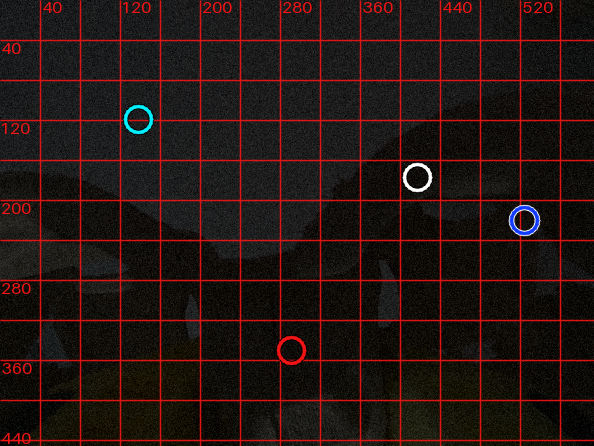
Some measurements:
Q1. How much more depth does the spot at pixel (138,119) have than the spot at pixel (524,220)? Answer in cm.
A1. 20.0 cm

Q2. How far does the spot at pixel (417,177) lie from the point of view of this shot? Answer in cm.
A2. 6.2 cm

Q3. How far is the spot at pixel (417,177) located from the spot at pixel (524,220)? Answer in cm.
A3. 4.3 cm

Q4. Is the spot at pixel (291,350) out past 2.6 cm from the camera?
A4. yep

